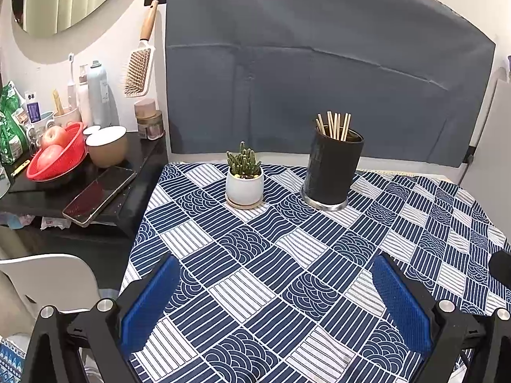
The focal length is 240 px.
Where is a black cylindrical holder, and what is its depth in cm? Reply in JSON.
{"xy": [332, 164], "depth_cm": 46.3}
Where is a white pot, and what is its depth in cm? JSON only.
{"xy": [244, 192], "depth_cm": 46.1}
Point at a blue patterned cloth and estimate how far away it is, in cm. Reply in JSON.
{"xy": [276, 337], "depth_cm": 27.7}
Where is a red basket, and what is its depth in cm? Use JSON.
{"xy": [72, 155], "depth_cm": 35.1}
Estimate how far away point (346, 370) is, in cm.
23.6
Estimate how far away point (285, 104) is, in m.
0.615
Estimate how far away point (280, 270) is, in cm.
37.1
